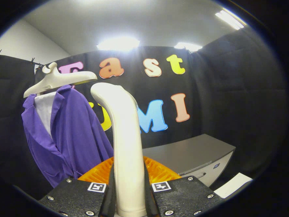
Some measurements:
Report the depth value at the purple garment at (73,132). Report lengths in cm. ~28.1 centimeters
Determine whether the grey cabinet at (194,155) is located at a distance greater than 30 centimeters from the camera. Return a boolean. True
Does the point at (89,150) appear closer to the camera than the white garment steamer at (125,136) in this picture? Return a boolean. False
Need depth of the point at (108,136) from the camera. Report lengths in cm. ~82.9 centimeters
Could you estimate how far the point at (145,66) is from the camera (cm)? ~96.8 centimeters
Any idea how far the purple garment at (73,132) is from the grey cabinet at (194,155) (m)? ~0.532 meters
